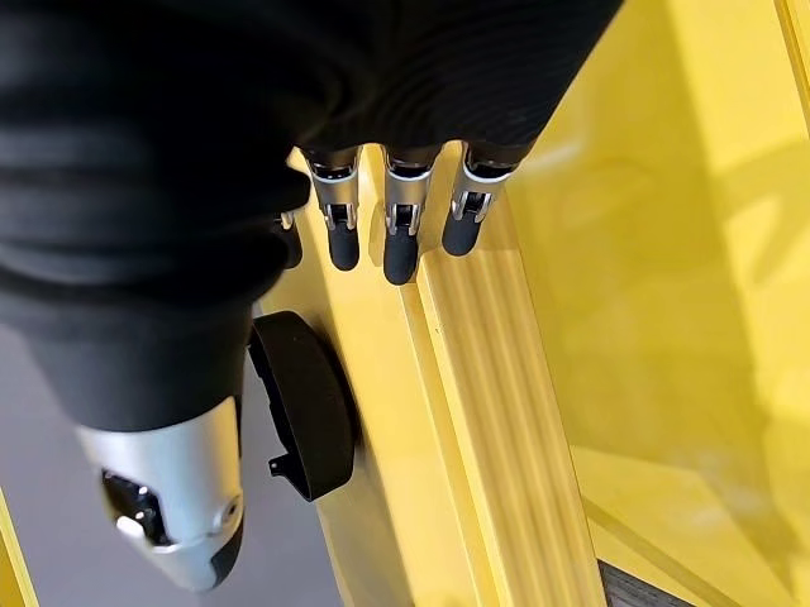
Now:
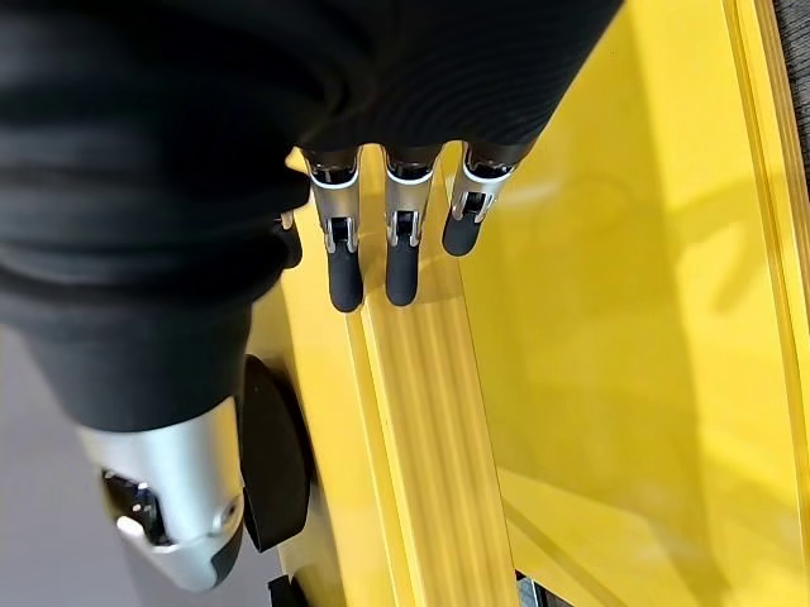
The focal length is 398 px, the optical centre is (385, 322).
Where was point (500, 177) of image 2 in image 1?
on the gripper
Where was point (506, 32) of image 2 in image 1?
on the gripper
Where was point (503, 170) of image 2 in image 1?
on the gripper
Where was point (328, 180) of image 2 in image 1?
on the gripper
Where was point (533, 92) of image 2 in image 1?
on the gripper
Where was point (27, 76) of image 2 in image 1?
on the gripper
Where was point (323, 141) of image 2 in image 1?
on the gripper
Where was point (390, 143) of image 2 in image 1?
on the gripper
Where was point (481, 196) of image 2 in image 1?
on the gripper
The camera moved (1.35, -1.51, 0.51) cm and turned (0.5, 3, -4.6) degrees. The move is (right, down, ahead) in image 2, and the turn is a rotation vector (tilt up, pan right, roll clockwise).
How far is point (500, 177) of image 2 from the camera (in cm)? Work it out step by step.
Same point in image 1: it moves with the camera, so can't triangulate
Depth ≈ 11.5 cm
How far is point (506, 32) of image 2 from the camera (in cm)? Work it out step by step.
Same point in image 1: it moves with the camera, so can't triangulate
Depth ≈ 5.3 cm
